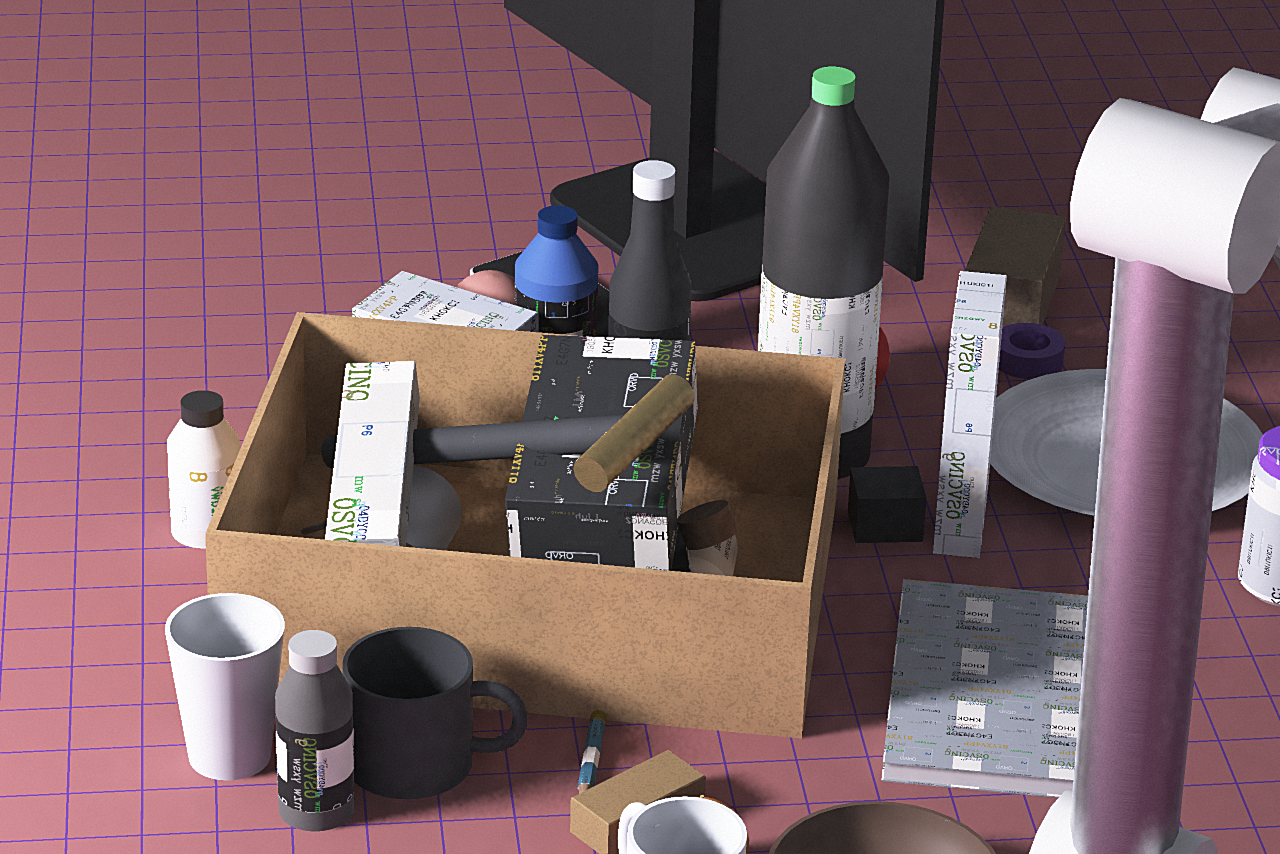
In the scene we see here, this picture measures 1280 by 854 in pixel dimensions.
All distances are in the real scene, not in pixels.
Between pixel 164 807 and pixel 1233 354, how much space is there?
988 mm

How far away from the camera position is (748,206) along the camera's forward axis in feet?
10.074

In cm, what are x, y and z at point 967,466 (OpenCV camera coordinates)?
(23.2, 2.8, 260.2)

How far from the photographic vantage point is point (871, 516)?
2642 millimetres

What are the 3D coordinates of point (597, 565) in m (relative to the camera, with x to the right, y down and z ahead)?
(-0.028, 0.090, 2.402)

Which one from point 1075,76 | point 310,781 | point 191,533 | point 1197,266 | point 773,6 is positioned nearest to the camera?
point 1197,266

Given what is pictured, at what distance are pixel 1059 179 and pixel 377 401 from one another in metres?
0.816

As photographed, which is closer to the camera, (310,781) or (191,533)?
(310,781)

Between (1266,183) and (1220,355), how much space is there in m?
0.106

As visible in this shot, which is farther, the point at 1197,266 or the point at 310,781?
the point at 310,781

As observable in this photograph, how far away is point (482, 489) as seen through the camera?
269.6 cm

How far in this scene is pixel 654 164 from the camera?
104.31 inches

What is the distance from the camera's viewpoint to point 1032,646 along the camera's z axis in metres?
2.520

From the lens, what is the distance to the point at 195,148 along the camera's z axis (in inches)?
124.24

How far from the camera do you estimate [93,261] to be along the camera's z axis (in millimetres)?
2980

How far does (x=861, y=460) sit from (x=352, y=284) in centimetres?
47.6

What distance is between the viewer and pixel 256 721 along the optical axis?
237.0 centimetres
